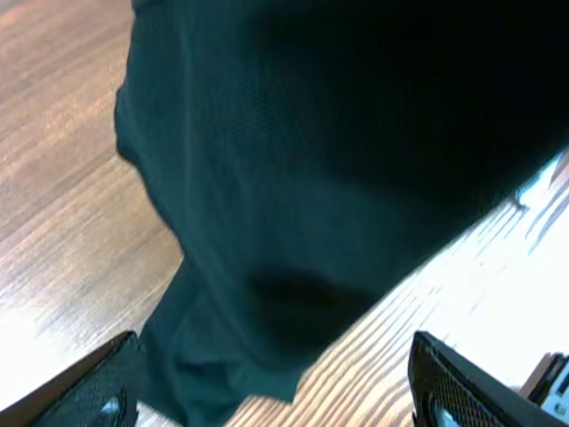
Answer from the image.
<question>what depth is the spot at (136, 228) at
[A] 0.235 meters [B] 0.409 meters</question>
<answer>[B]</answer>
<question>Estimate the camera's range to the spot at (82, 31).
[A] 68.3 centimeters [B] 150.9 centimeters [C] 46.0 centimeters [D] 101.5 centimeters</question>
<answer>[C]</answer>
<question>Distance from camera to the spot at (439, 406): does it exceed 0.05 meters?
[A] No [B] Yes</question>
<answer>[B]</answer>
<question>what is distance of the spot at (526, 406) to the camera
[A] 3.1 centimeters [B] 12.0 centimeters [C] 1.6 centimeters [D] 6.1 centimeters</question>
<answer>[D]</answer>
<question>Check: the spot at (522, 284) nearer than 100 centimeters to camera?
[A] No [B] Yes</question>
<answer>[B]</answer>
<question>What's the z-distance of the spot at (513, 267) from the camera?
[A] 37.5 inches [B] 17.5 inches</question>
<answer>[B]</answer>
